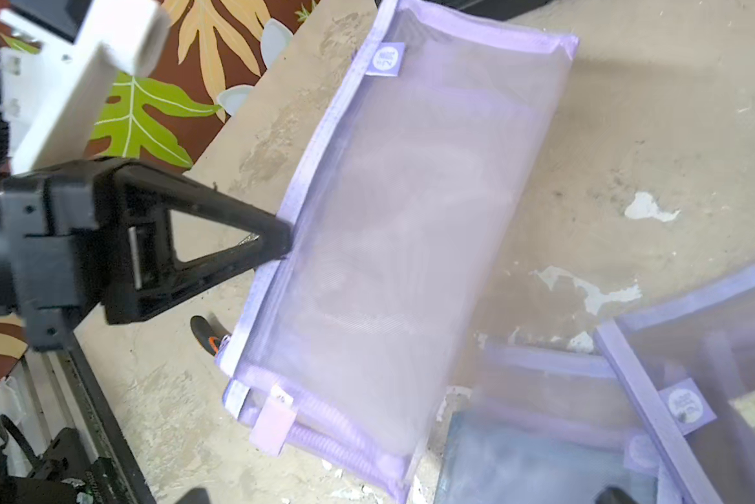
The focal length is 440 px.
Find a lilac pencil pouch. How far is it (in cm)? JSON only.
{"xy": [337, 357], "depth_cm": 22.6}
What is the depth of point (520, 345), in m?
0.285
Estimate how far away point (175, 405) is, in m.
0.412
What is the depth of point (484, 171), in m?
0.229
